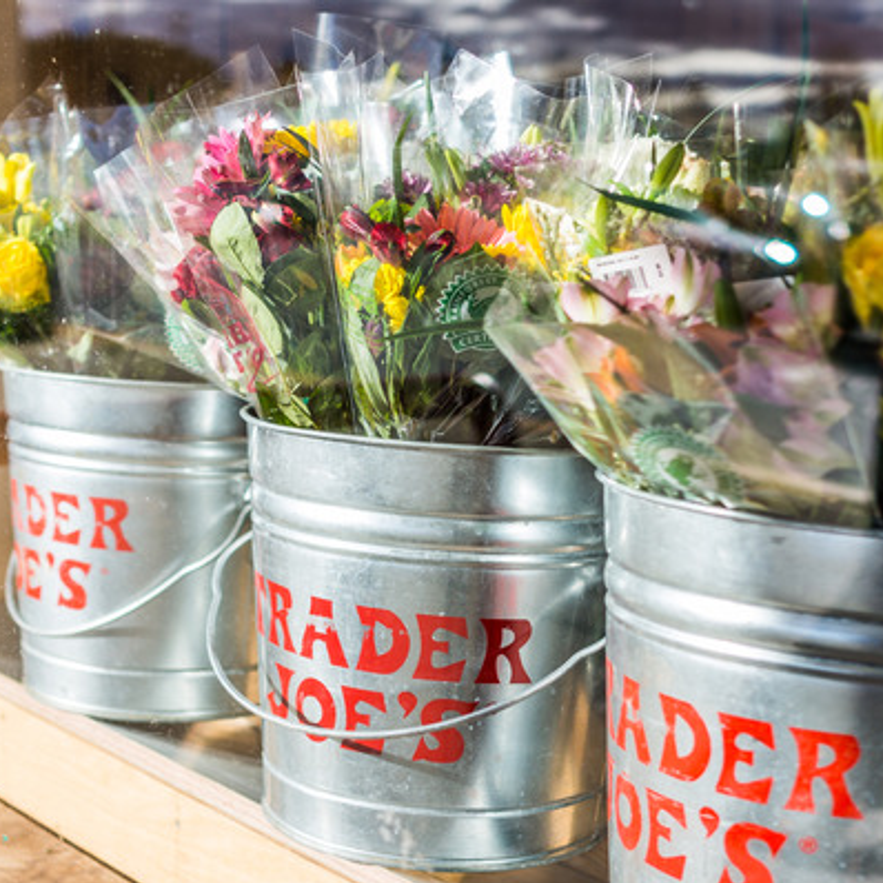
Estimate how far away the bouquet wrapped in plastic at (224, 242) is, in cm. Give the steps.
Endpoints: (245, 52), (297, 427)
Physical size ≈ 27.8 cm
Size in the image = √((297 - 245)² + (427 - 52)²) = 379 px
Focal length ≈ 1370 px
Depth = focal length × physical size / size in the image = 1370 × 27.8 / 379 = 100.5 cm
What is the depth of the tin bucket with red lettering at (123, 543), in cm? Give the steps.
Endpoints: (123, 378), (123, 720)
Physical size ≈ 31.7 cm
Size in the image = 720 - 378 = 342 px
Depth = focal length × physical size / size in the image = 1370 × 31.7 / 342 = 127.0 cm
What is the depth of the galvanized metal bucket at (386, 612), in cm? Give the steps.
Endpoints: (409, 442), (409, 868)
Physical size ≈ 29.4 cm
Size in the image = 868 - 442 = 426 px
Depth = focal length × physical size / size in the image = 1370 × 29.4 / 426 = 94.5 cm
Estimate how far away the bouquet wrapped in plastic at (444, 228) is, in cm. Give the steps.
Endpoints: (461, 55), (481, 445)
Physical size ≈ 26.7 cm
Size in the image = √((481 - 461)² + (445 - 55)²) = 391 px
Depth = focal length × physical size / size in the image = 1370 × 26.7 / 391 = 93.6 cm
